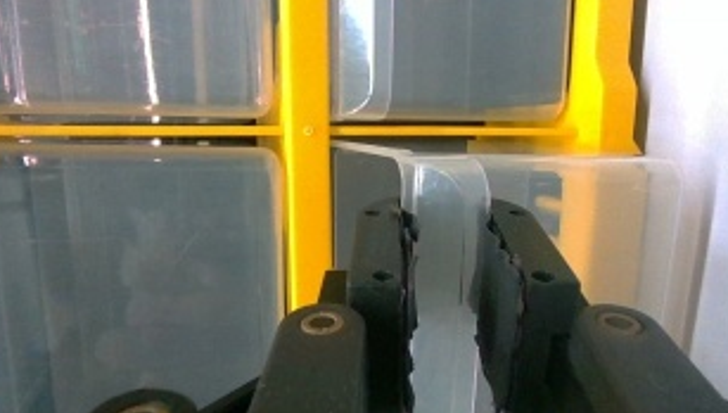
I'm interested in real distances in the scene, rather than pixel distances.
* **distance from the point at (238, 293) to the point at (442, 122):** 8 centimeters
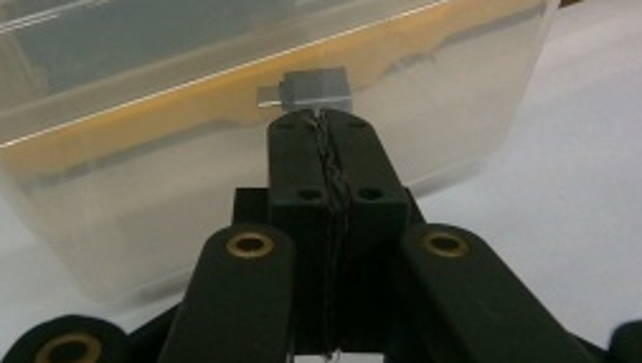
* **distance from the point at (6, 158) to the point at (300, 16):** 5 centimeters
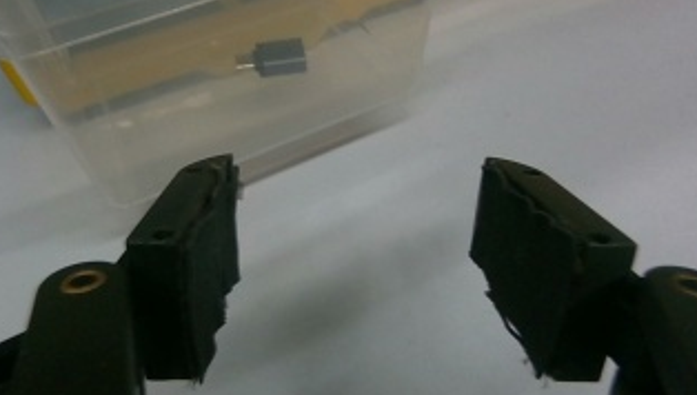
* **distance from the point at (172, 300) to the point at (598, 143):** 18 centimeters
